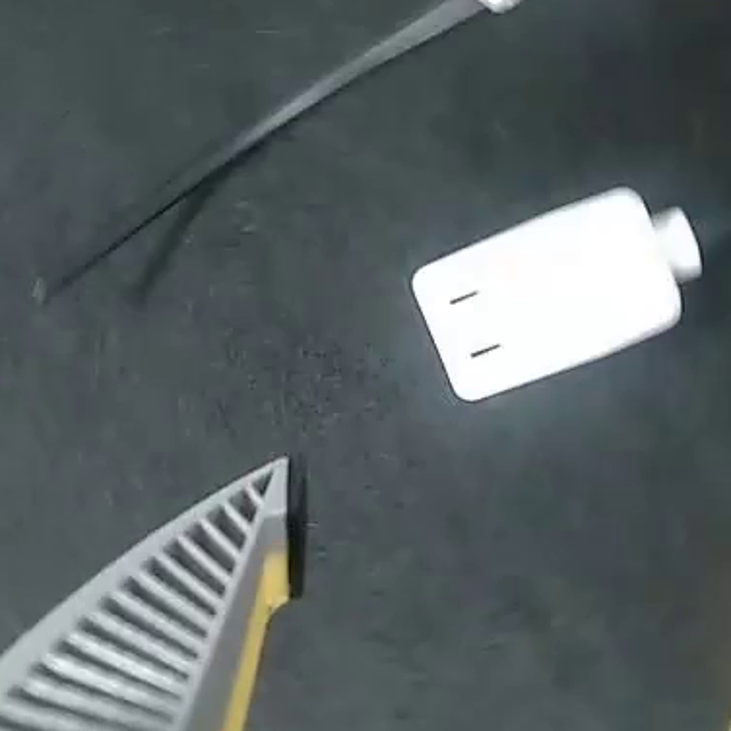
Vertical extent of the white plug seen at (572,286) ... 0.023 m.
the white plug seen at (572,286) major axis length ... 0.055 m.
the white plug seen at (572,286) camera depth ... 0.176 m.
